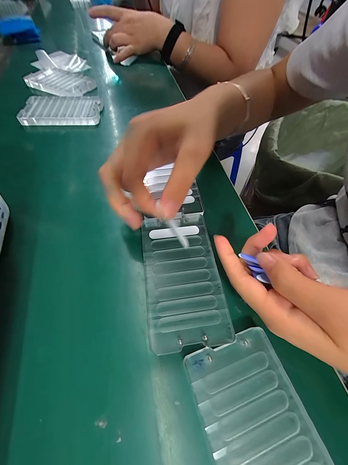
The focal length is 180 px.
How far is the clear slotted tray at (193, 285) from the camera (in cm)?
17.5
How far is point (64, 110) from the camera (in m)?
0.304
